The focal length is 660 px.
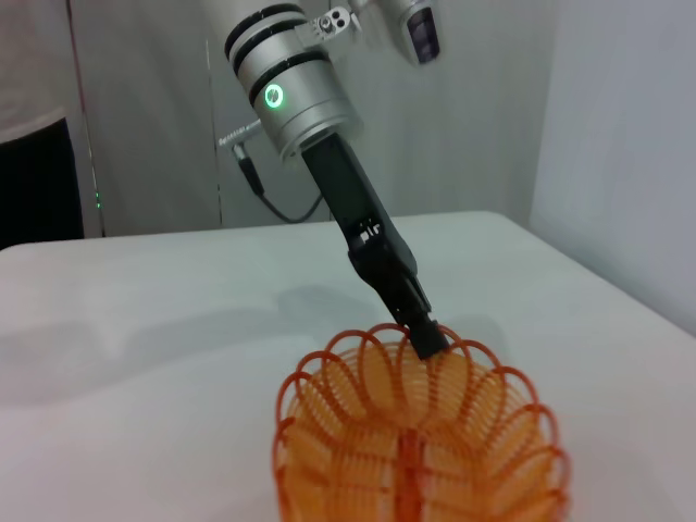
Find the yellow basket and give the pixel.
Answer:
(419,436)

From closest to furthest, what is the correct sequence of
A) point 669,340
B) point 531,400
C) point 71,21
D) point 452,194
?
point 531,400, point 669,340, point 452,194, point 71,21

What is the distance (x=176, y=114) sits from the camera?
1736mm

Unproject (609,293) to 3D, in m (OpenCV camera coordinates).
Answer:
(0.249, 0.030, 0.649)

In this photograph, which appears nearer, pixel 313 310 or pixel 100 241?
pixel 313 310

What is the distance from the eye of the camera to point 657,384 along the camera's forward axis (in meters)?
0.504

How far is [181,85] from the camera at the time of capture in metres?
1.713

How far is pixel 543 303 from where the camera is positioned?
2.042 feet

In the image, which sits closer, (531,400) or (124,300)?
(531,400)

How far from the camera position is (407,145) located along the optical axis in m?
1.387

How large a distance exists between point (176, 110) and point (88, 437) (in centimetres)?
144.1

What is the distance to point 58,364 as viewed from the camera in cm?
49.3

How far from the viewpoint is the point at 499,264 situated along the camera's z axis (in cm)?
70.4

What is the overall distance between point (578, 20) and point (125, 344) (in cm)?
56.2

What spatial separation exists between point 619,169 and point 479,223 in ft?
0.647

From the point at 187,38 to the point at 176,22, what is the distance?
0.045 meters

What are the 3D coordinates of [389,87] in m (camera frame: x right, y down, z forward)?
(0.075, -0.383, 1.442)

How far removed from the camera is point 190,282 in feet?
2.067
